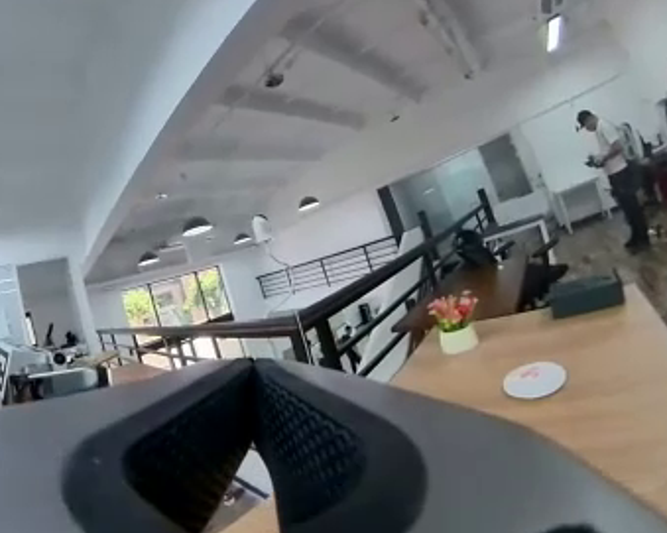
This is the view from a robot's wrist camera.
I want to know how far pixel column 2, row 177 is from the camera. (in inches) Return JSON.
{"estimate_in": 101.0}
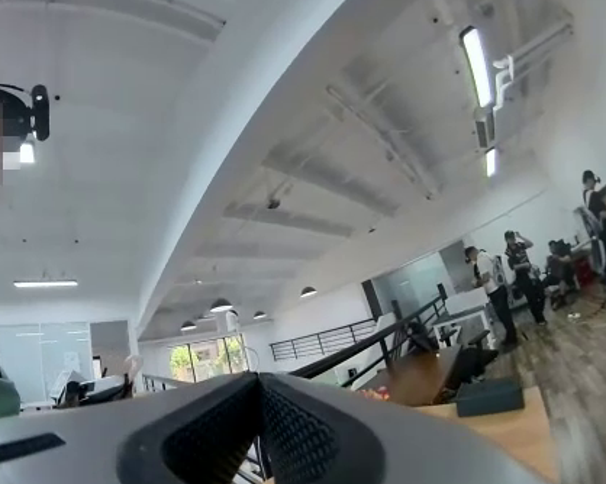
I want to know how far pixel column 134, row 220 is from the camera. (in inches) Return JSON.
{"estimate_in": 125.0}
